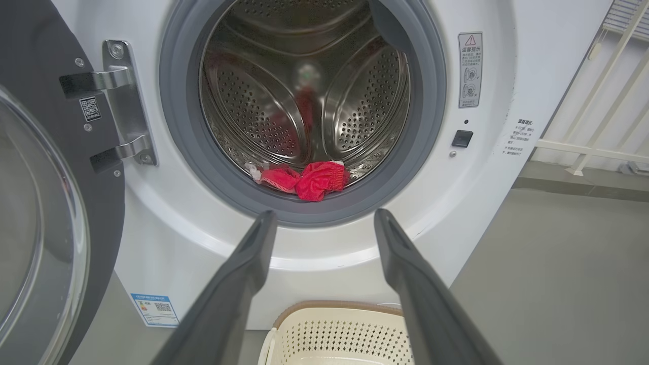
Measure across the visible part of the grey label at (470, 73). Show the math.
True span ≈ 8.2 cm
Edges: (470, 33), (470, 107)
Span in pixels = 107 − 33 = 74 px
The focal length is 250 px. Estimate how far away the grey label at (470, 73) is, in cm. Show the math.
Depth = focal length × true span / span in pixels = 250 × 8.2 / 74 = 27.7 cm
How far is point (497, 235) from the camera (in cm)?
96.5
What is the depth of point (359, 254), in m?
0.423
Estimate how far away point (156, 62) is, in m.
0.259
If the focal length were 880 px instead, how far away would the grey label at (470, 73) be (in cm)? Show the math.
Depth = focal length × true span / span in pixels = 880 × 8.2 / 74 = 97.5 cm
